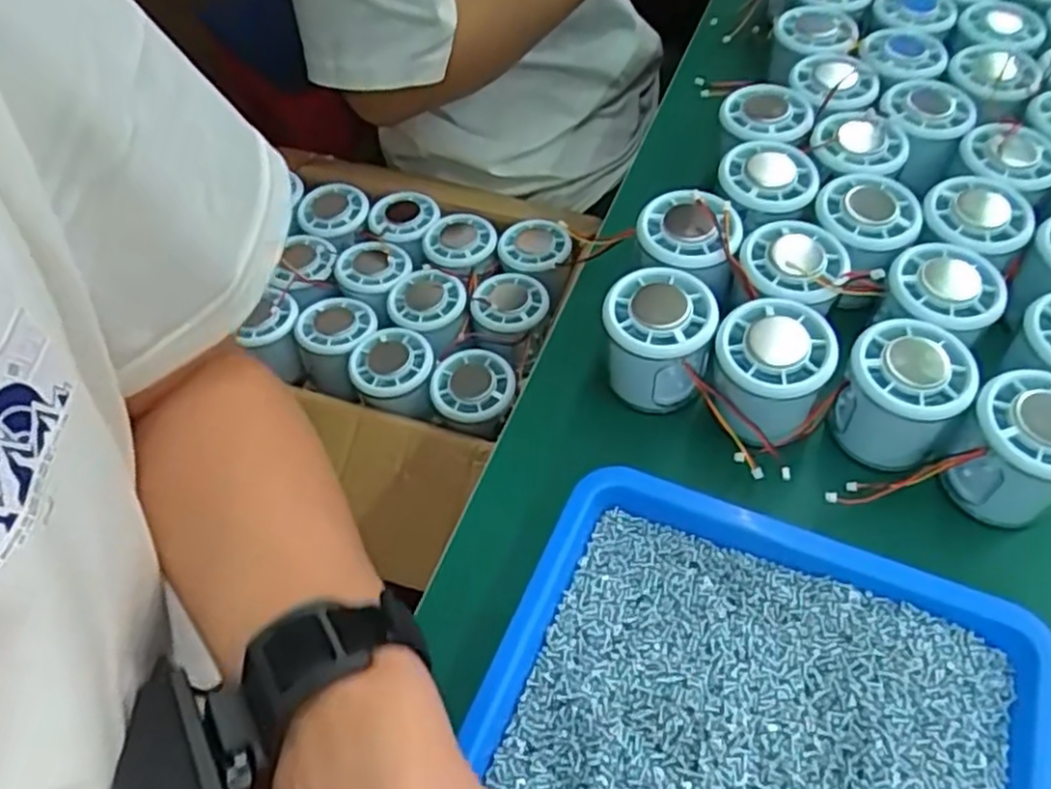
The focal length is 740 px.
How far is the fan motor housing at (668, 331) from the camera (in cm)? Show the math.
Edge pixels: (661, 267), (661, 413)
Physical span ≈ 7.7 cm
Span in pixels = 413 − 267 = 146 px
Distance = focal length × physical span / span in pixels = 740 × 7.7 / 146 = 39.0 cm
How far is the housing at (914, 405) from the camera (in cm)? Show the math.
Edge pixels: (931, 323), (881, 471)
Physical span ≈ 7.7 cm
Span in pixels = √((931 − 881)² + (471 − 323)²) = 156 px
Distance = focal length × physical span / span in pixels = 740 × 7.7 / 156 = 36.5 cm
